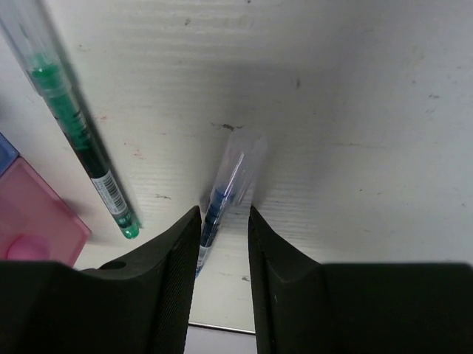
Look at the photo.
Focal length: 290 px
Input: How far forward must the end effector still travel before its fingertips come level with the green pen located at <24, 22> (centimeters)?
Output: Roughly 1.2 centimeters.
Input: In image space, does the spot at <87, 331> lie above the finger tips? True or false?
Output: False.
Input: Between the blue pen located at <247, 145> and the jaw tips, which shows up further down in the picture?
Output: In the picture, the jaw tips appear further down.
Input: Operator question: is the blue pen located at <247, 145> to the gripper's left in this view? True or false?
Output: false
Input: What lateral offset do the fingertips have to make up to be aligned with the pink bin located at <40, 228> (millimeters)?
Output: Close to 102 millimeters to the left.
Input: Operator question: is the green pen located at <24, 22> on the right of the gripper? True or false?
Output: false
